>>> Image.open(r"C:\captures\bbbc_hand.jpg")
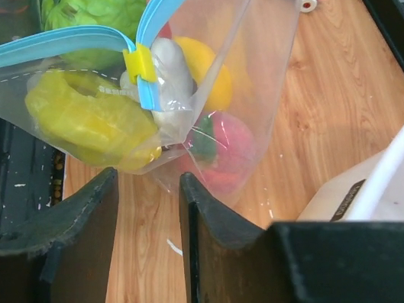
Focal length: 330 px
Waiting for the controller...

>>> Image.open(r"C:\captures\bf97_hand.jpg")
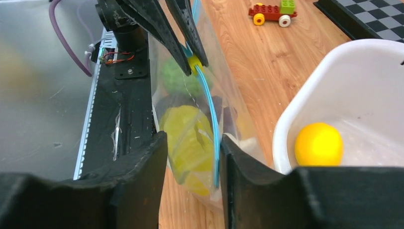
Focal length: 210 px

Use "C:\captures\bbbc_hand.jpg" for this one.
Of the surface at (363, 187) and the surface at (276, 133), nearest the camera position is the surface at (363, 187).
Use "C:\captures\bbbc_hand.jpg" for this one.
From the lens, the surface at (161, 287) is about 29.1 centimetres away.
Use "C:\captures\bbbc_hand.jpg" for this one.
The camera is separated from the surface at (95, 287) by 10.3 centimetres.
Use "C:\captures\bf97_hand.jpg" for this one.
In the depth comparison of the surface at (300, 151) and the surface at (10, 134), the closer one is the surface at (300, 151).
